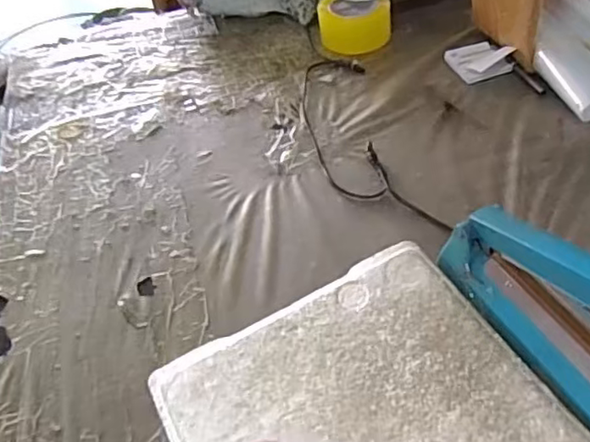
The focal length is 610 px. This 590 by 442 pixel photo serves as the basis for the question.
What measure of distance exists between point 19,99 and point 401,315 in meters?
0.73

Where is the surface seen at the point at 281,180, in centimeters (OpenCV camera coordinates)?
(-1.7, -5.3, 80.1)

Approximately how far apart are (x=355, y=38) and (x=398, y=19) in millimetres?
139

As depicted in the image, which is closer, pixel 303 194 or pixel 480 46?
pixel 303 194

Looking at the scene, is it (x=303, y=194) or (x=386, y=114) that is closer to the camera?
(x=303, y=194)

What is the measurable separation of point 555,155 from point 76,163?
0.65 metres

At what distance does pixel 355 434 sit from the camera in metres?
0.50

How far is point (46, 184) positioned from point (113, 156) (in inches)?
3.65

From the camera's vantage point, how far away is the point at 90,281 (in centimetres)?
72.5

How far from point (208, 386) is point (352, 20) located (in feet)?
2.17

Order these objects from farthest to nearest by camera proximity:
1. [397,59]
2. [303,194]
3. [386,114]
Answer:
[397,59] > [386,114] > [303,194]

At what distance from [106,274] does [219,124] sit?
283 mm

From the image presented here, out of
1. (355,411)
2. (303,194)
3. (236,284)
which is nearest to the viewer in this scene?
(355,411)

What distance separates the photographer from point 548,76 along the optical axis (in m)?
0.84

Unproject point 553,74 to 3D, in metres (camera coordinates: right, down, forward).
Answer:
(0.365, -0.207, 0.829)

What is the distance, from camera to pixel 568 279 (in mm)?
470

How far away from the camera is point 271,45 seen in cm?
102.7

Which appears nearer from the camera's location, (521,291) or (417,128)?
(521,291)

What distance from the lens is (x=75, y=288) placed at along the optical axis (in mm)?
722

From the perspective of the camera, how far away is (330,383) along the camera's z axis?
531mm

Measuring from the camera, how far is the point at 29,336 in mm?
686

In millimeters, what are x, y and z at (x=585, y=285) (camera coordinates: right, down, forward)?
(221, 50, 455)

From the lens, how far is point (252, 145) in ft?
2.80
